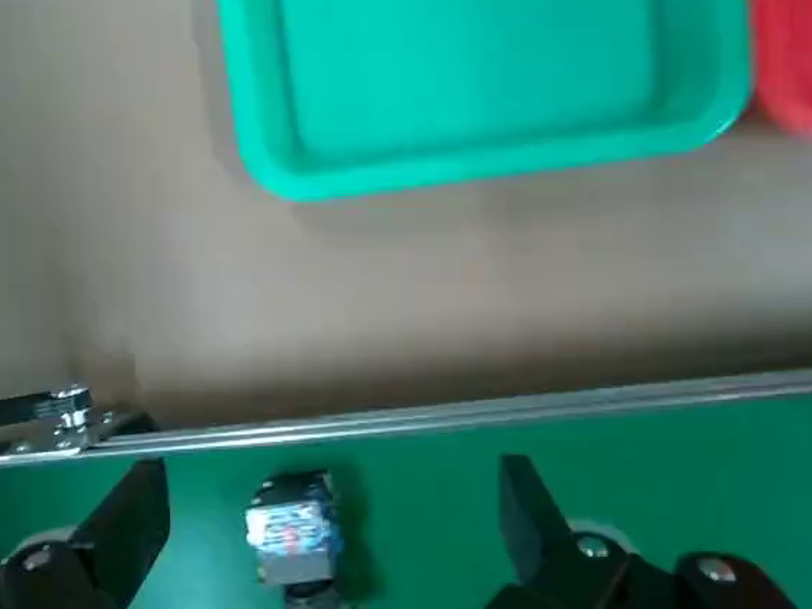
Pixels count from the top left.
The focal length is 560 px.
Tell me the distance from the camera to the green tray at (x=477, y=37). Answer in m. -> 0.316
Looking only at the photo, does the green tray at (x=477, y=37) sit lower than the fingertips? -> no
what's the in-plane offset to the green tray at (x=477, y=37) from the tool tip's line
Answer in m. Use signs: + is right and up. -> (0.068, 0.162)
